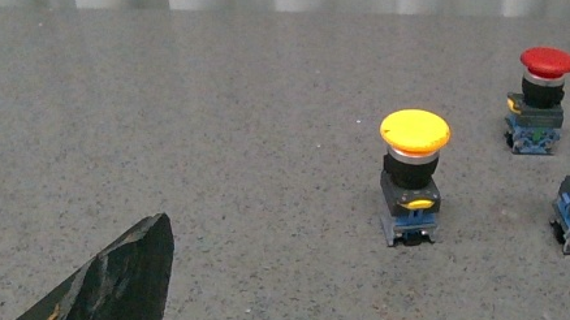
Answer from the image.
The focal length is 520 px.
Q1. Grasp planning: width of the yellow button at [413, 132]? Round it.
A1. 4 cm

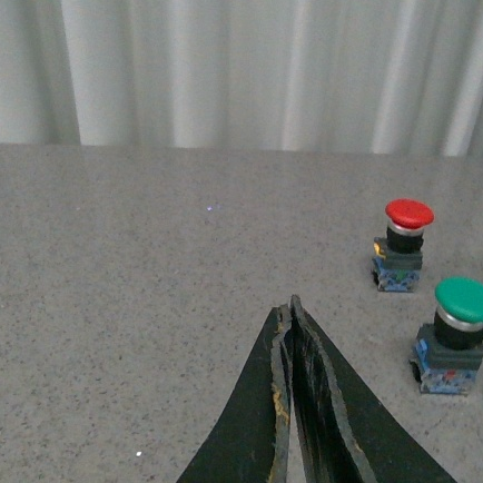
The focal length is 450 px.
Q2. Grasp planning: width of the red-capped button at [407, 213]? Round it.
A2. 4 cm

